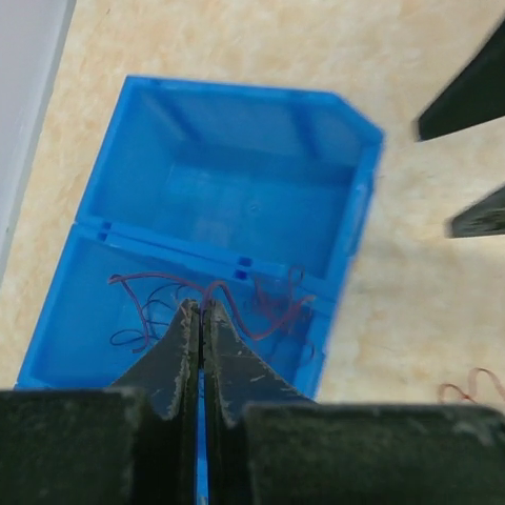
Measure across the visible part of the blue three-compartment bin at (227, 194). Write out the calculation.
Real span ≈ 24.4 cm
Opposite edges: (77, 212), (341, 288)
Span in pixels = sqrt((341 - 77)^2 + (288 - 212)^2) = 275 px
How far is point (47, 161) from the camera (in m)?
0.608
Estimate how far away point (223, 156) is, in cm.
50.5
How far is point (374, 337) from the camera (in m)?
0.408
